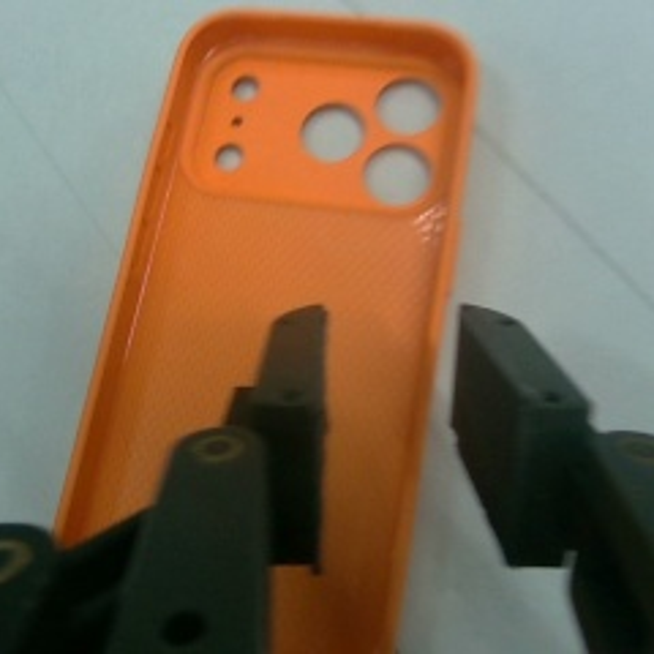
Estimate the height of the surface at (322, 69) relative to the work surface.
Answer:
About 0.0 cm
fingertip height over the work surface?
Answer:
About 2.8 cm
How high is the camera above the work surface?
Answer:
About 13.9 cm
